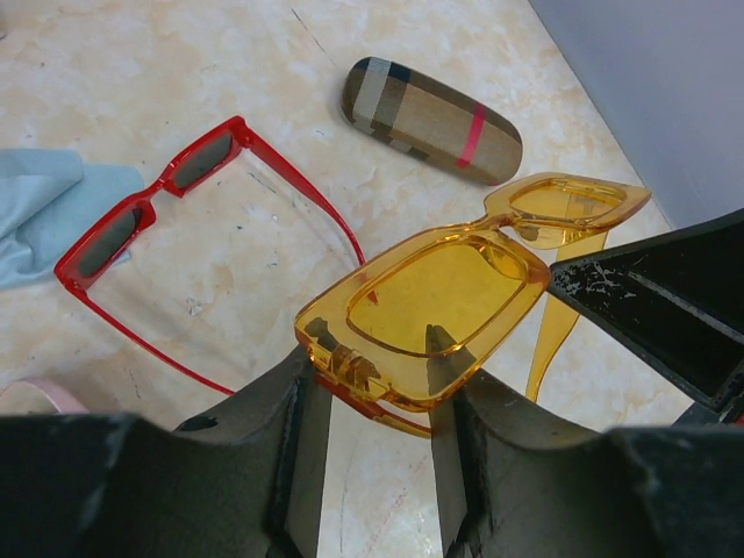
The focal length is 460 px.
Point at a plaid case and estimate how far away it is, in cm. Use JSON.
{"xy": [414, 113], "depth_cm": 34.9}
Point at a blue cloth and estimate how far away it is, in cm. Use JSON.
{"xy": [55, 197], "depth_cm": 26.5}
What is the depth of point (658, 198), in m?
0.477
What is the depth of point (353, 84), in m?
0.346
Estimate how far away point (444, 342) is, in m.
0.110
